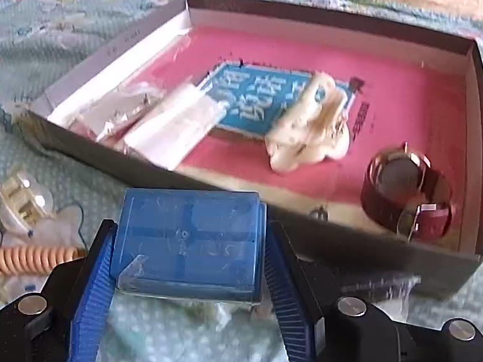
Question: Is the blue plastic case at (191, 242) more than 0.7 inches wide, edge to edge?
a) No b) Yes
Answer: b

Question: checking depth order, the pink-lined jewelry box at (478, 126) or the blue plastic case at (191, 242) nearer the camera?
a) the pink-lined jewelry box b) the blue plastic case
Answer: b

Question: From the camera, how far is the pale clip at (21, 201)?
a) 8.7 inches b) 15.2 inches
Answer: a

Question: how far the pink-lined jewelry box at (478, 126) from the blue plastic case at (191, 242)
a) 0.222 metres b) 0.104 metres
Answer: a

